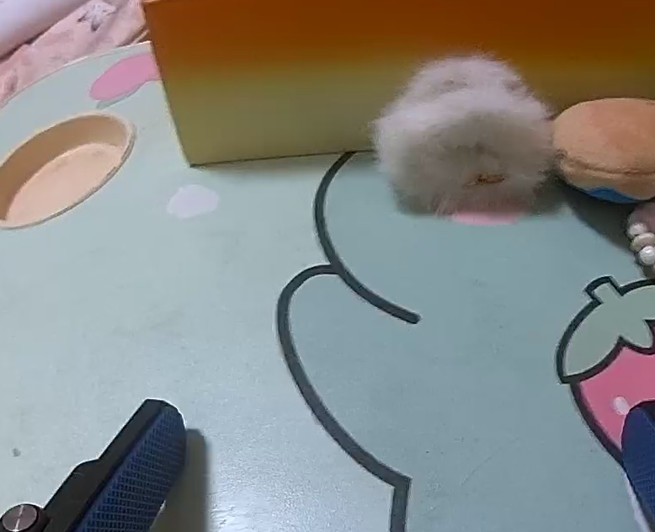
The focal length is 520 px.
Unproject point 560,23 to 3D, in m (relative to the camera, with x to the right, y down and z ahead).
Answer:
(0.067, -0.072, 0.130)

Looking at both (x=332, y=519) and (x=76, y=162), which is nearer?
(x=332, y=519)

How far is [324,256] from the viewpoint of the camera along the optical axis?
149 millimetres

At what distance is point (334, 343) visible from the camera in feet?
0.426

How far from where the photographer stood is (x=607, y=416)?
0.106 metres

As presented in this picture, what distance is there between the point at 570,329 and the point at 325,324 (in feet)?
0.210

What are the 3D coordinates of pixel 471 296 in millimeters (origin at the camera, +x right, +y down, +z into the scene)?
(38, 8, 134)

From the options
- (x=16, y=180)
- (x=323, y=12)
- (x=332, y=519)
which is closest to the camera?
(x=332, y=519)

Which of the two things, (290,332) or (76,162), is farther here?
(76,162)

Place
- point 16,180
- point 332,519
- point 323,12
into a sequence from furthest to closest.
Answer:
1. point 16,180
2. point 323,12
3. point 332,519

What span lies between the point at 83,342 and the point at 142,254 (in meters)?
0.035

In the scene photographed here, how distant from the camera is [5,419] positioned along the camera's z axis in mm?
126

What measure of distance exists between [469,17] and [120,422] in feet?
0.481

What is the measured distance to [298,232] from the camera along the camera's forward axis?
157 millimetres

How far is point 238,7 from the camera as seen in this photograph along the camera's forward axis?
14.2 centimetres

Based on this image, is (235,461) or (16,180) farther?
(16,180)

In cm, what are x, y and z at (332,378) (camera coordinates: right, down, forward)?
(0.1, 2.7, 12.3)

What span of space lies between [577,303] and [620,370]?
2.3 cm

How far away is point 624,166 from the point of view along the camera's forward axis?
0.125 meters

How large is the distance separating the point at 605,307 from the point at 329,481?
8.5cm

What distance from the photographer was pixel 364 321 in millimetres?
133

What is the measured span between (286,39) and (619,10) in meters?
0.103

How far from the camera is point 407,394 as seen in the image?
0.118 m
